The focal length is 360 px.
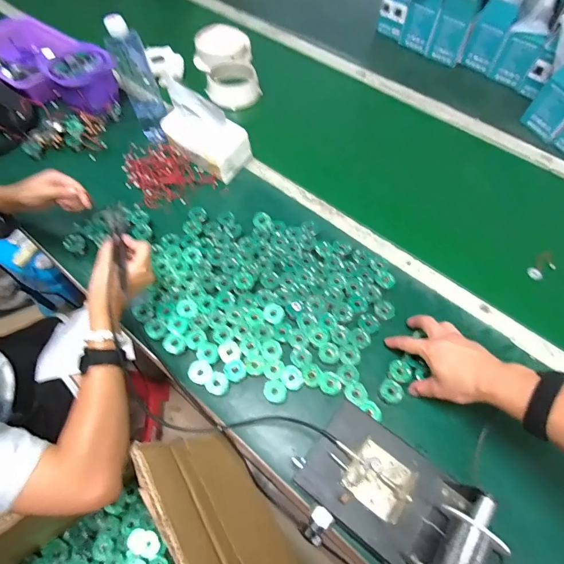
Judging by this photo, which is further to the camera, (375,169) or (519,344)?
(375,169)

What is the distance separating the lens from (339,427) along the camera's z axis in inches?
18.30

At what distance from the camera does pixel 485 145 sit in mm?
831

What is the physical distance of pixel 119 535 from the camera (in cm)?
60.7

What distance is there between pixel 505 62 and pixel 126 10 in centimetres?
175.3

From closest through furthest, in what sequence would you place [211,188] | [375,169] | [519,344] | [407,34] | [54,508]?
[54,508], [519,344], [211,188], [375,169], [407,34]

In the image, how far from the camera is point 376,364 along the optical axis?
559 millimetres

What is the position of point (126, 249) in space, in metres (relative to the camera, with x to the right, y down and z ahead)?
(-0.227, -0.047, 0.523)

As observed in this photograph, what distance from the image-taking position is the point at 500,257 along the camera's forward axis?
35.92 inches

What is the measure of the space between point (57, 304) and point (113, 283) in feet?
2.633

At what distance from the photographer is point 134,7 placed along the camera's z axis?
5.764 feet

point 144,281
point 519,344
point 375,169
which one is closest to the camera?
point 144,281

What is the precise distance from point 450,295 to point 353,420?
0.310 meters

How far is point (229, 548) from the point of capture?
1.640 feet

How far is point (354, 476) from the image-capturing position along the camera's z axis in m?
0.407

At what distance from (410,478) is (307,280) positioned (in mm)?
323

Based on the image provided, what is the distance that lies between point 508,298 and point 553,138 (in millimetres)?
391

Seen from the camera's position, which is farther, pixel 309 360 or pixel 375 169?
pixel 375 169

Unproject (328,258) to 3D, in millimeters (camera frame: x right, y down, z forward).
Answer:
(83, -42, 637)

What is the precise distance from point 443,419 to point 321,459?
0.688ft

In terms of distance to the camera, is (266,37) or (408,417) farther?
(266,37)

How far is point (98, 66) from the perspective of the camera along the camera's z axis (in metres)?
0.802

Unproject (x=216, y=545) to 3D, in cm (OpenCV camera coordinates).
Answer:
(-8.7, 35.3, 48.0)
